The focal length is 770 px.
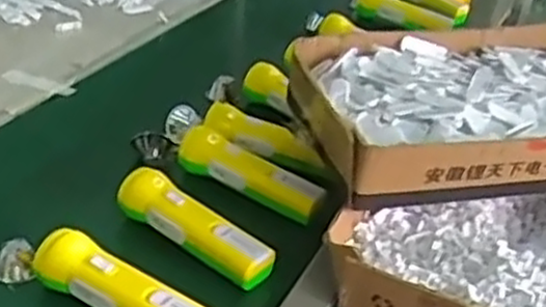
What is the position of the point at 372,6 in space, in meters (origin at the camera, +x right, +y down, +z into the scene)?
(0.174, -0.257, 1.355)

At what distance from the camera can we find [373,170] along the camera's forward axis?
67.0 cm

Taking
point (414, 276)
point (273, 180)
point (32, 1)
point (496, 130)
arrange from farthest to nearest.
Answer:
1. point (32, 1)
2. point (273, 180)
3. point (496, 130)
4. point (414, 276)

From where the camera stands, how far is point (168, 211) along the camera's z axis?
749 mm

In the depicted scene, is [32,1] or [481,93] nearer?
[481,93]

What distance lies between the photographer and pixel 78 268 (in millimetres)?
664

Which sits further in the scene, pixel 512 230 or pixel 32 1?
pixel 32 1

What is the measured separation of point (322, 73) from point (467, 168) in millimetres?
217

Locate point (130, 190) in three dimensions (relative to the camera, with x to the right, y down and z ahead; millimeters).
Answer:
(-136, 36, 760)

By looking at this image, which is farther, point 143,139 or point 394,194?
point 143,139

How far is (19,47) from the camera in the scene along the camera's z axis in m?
1.107

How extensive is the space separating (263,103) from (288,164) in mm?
158

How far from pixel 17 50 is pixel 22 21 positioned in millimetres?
98

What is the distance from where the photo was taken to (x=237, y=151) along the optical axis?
84.0 centimetres

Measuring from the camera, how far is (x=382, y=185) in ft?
2.239

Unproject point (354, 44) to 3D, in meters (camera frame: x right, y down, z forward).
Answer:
(0.088, -0.118, 0.833)

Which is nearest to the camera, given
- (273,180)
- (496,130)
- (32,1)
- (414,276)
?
(414,276)

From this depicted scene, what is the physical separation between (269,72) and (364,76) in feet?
0.812

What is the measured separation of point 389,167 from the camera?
670 mm

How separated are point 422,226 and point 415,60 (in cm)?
20.4

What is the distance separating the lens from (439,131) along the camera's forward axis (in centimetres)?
72.4

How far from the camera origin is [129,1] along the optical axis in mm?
1280

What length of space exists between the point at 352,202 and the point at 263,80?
0.367 meters
